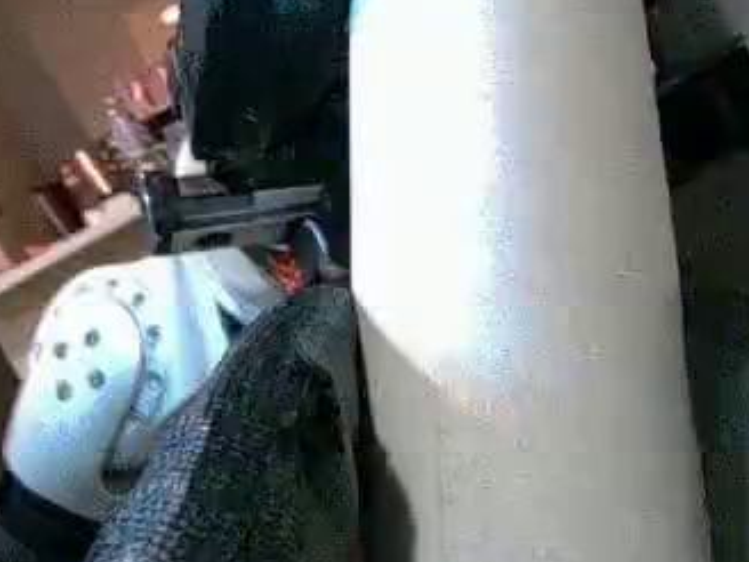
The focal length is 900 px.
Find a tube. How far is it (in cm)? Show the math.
Pixel: (517, 259)
Opposite edges: (353, 262), (670, 217)
Size in the image = √((670 - 353)² + (262 - 217)²) = 320 px
Actual size ≈ 3.8 cm
Distance = focal length · actual size / size in the image = 900 · 3.8 / 320 = 10.7 cm
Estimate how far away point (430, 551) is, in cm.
9.0
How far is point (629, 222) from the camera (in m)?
0.10
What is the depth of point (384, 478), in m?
0.10
